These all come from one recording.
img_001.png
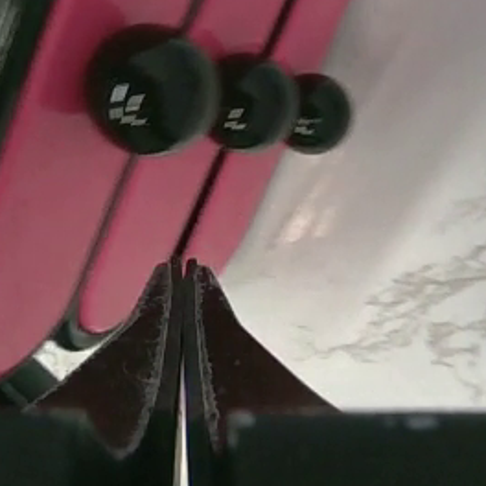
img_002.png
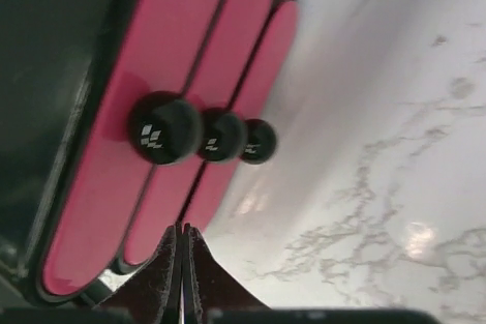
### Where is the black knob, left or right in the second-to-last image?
left

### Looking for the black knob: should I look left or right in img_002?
left

